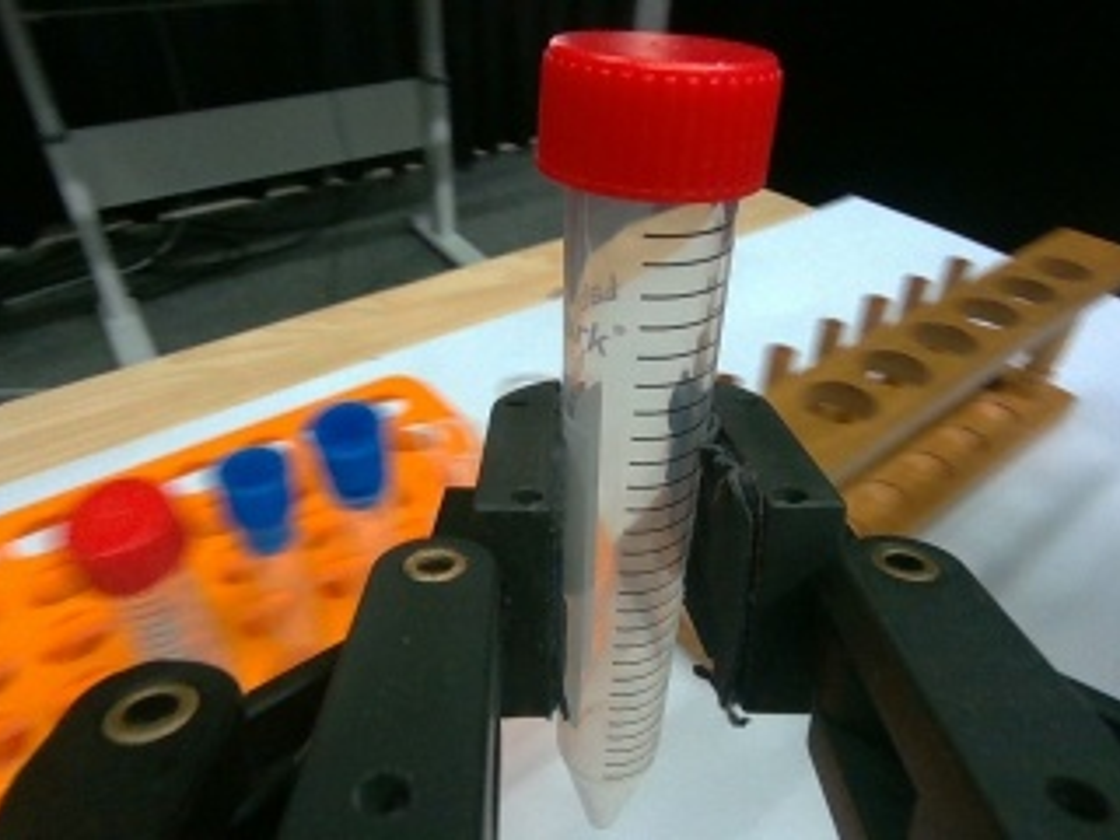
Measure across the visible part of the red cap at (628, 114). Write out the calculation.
Physical size ~ 2.1 cm
Endpoints: (539, 106), (773, 127)
Size in the image = sqrt((773 - 539)**2 + (127 - 106)**2) = 235 px
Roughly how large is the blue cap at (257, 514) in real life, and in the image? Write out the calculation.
Physical size ~ 2.2 cm
Endpoints: (257, 449), (257, 554)
Size in the image = 554 - 449 = 105 px
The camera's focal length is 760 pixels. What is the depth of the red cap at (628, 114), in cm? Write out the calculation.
Distance = focal length * physical size / size in the image = 760 * 2.1 / 235 = 6.8 cm
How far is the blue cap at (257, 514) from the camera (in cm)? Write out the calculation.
Distance = focal length * physical size / size in the image = 760 * 2.2 / 105 = 15.9 cm
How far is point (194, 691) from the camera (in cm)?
5.9
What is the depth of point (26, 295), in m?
1.683
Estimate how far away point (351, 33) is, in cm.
188.0
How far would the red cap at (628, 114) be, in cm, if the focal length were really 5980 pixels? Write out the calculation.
Distance = focal length * physical size / size in the image = 5980 * 2.1 / 235 = 53.4 cm
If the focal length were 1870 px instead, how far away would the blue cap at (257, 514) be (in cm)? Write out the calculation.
Distance = focal length * physical size / size in the image = 1870 * 2.2 / 105 = 39.2 cm
